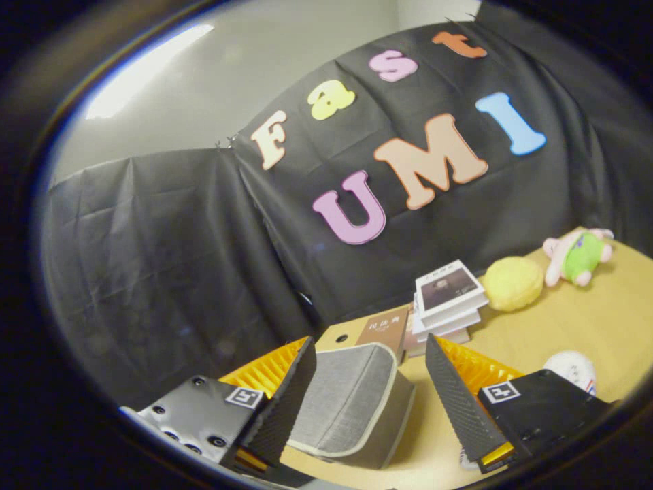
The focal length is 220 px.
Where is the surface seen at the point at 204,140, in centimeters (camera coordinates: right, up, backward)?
(-97.9, 89.3, -133.1)

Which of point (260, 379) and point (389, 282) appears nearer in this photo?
point (260, 379)

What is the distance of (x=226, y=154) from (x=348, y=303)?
50.79 inches

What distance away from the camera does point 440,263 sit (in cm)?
85.0

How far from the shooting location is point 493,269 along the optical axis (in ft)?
1.569

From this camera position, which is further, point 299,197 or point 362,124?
point 299,197

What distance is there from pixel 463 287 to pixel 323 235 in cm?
76.0

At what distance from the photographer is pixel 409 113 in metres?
0.696

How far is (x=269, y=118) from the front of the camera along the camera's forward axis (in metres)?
1.057

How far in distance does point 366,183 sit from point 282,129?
59.8 centimetres

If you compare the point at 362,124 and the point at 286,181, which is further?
the point at 286,181

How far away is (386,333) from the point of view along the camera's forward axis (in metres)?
0.600

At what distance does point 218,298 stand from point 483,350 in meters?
0.968

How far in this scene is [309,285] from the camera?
1159 mm

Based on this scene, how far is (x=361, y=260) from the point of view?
3.420ft

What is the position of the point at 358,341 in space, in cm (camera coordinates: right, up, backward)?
(9.0, -34.9, -63.6)

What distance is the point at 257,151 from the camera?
1.167 metres
